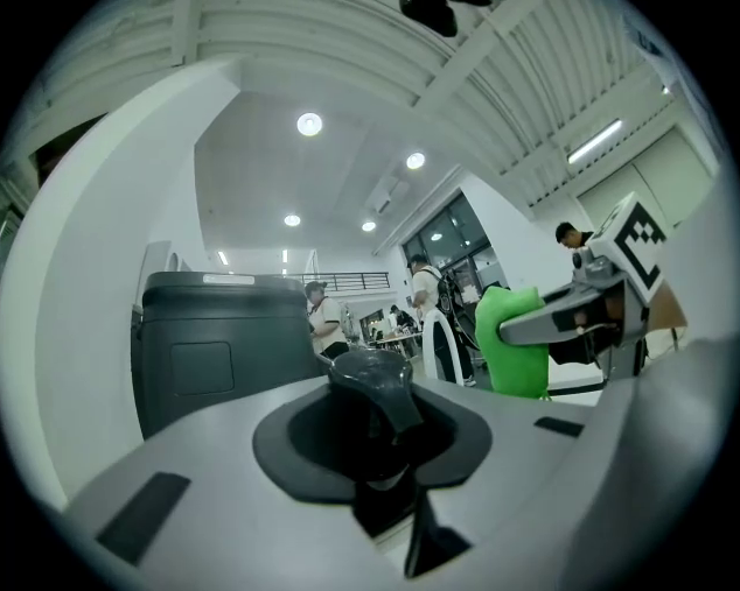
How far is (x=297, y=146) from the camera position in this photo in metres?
3.007

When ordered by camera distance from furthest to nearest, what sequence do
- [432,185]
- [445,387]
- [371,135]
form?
1. [432,185]
2. [371,135]
3. [445,387]

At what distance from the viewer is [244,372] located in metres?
0.367

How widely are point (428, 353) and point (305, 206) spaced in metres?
5.615

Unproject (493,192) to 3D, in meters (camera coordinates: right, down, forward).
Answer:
(3.201, -2.639, 3.609)

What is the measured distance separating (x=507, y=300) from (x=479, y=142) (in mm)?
2471

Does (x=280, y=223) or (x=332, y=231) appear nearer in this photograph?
(x=280, y=223)

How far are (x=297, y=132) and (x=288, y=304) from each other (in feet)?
14.120

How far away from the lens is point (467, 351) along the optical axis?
5.643 feet

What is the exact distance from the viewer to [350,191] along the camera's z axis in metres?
4.664

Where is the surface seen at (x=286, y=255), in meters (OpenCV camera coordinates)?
(-3.086, -1.462, 6.039)

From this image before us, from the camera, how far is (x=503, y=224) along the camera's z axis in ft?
11.779

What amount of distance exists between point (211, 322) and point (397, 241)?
6.938m

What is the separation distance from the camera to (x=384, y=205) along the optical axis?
16.379 ft

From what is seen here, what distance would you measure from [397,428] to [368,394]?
20 millimetres

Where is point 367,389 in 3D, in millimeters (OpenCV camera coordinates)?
(-1, 44, 76)

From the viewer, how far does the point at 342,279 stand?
21.287ft

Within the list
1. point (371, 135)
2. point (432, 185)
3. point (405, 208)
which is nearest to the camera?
point (371, 135)

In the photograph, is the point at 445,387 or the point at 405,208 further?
the point at 405,208

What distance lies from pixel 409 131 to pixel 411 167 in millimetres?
3847

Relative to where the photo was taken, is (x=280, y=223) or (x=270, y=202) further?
(x=280, y=223)

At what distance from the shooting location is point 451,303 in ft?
5.328

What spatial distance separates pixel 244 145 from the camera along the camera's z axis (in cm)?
251.4
